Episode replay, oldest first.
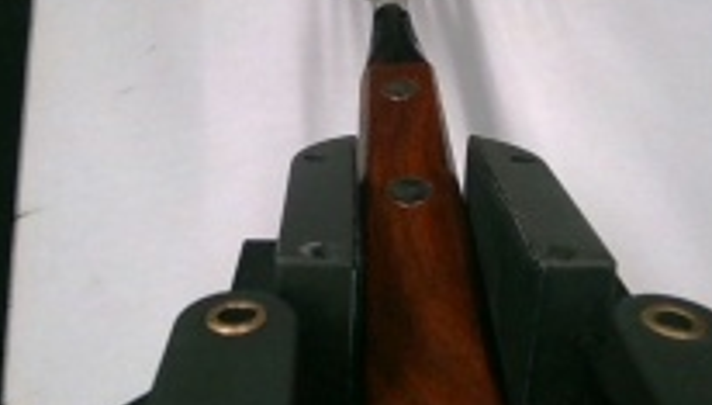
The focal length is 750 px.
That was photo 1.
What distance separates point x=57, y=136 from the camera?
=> 214 mm.
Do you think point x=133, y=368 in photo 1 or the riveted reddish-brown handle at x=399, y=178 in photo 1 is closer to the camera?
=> The riveted reddish-brown handle at x=399, y=178 in photo 1.
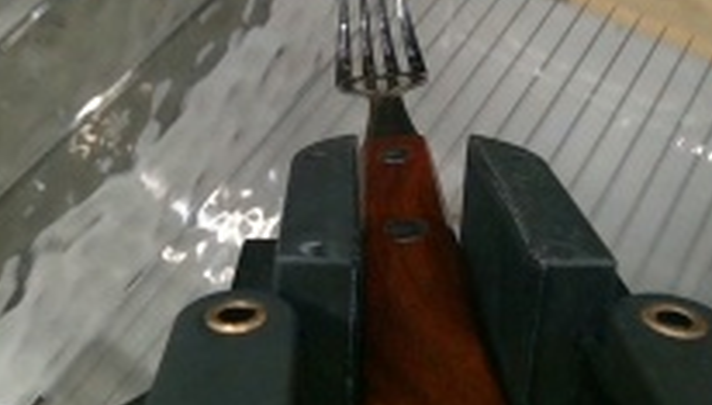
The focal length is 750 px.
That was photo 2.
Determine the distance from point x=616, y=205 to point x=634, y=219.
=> 7 mm.
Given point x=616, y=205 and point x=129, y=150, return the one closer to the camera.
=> Point x=129, y=150.
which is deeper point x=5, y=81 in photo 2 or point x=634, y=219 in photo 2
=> Point x=634, y=219 in photo 2.
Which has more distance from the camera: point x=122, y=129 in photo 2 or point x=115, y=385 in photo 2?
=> Point x=115, y=385 in photo 2.
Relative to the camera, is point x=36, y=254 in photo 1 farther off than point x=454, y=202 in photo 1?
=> Yes.
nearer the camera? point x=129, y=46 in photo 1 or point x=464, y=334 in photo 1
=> Point x=464, y=334 in photo 1.
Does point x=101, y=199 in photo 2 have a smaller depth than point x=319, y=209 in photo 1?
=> No.
